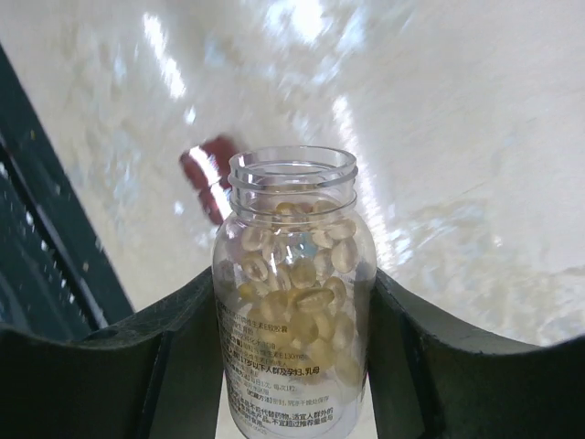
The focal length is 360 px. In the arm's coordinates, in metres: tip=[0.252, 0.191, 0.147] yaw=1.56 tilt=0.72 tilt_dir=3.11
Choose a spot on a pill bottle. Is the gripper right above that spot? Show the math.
Pill bottle: at (295, 251)
Going straight down, the gripper lands at: (296, 268)
Gap right in the image: about 0.000 m
Gap up in the image: about 0.019 m
Image right, in the arm's axes = (cos(yaw), sin(yaw)) = (cos(1.56), sin(1.56)) = (0.011, 1.000)
Image up, in the arm's axes = (-sin(yaw), cos(yaw)) = (-1.000, 0.011)
Move = gap right * image right + gap up * image up = 0.000 * (0.011, 1.000) + 0.019 * (-1.000, 0.011) = (-0.019, 0.000) m
Goal = tip + move = (0.252, 0.191) + (-0.019, 0.000) = (0.233, 0.191) m
Length of the move = sqrt((-0.019)^2 + 0.000^2) = 0.019 m
Lined up (within 0.02 m)? 0.019 < 0.02, so yes
